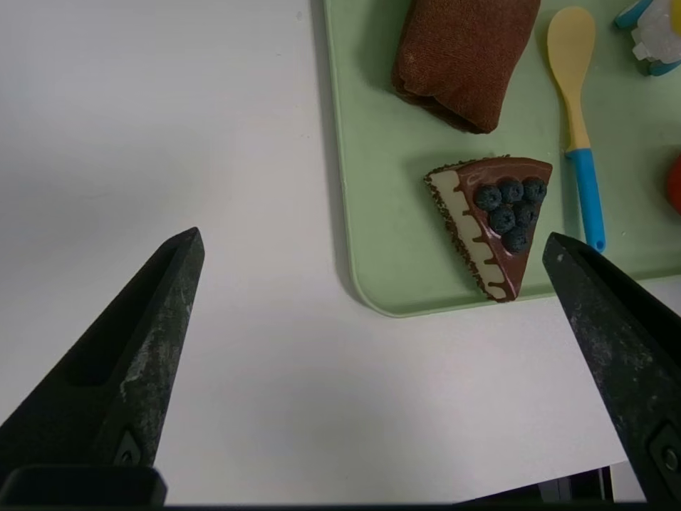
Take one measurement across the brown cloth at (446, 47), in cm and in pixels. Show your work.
Real size ≈ 7.5 cm
Endpoints: (402, 33), (514, 69)
Size in pixels = sqrt((514 - 402)^2 + (69 - 33)^2) = 118 px
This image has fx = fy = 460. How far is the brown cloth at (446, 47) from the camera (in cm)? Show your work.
Depth = focal length * real size / size in pixels = 460 * 7.5 / 118 = 29.2 cm
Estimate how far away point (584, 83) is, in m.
0.348
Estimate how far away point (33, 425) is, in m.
0.066
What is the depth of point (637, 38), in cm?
33.9
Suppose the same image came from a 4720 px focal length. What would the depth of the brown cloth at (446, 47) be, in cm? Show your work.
Depth = focal length * real size / size in pixels = 4720 * 7.5 / 118 = 300.0 cm
